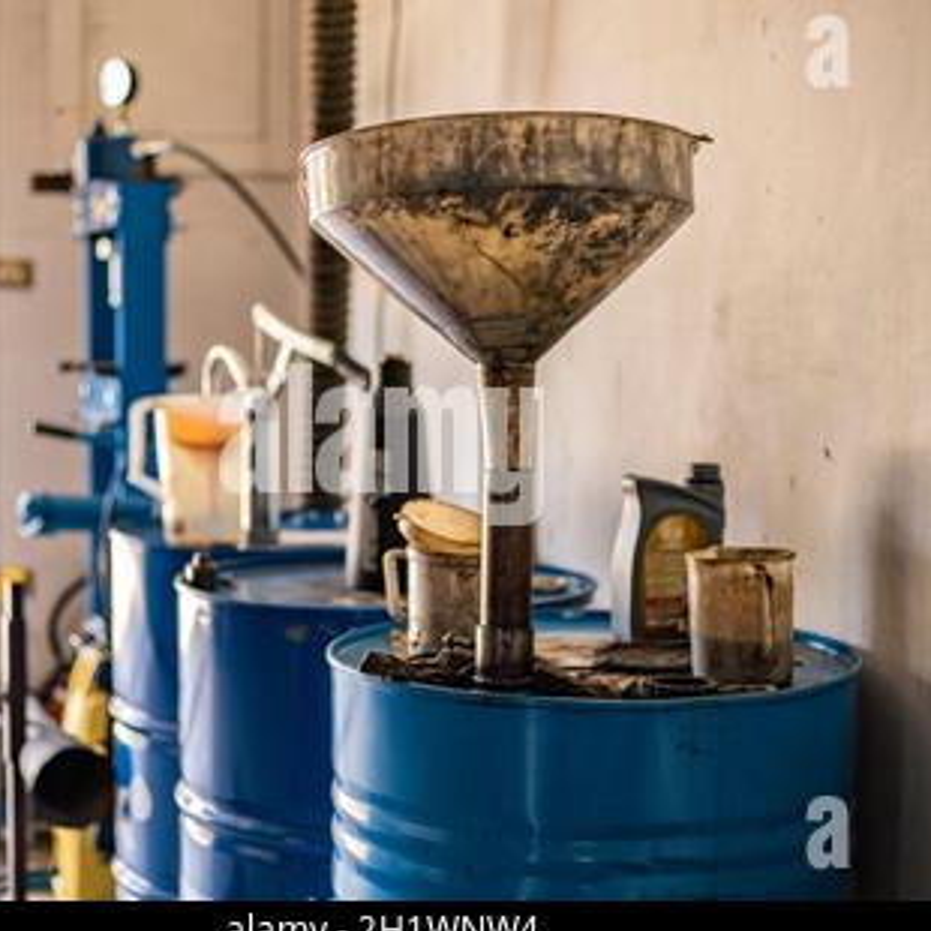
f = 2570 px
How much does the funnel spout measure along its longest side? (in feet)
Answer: 1 foot.
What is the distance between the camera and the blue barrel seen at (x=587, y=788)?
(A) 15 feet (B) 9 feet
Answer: B
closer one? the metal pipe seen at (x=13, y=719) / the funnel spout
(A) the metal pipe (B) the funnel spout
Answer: B
